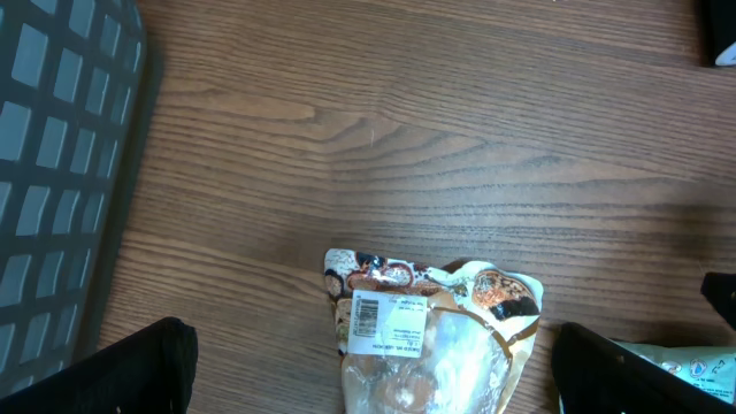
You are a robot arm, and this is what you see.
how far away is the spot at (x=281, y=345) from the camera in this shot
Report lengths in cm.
27.4 centimetres

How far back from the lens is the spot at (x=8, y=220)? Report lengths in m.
0.171 metres

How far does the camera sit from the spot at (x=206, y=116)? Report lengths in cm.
28.8 centimetres

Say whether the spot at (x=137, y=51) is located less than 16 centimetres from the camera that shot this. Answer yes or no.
no

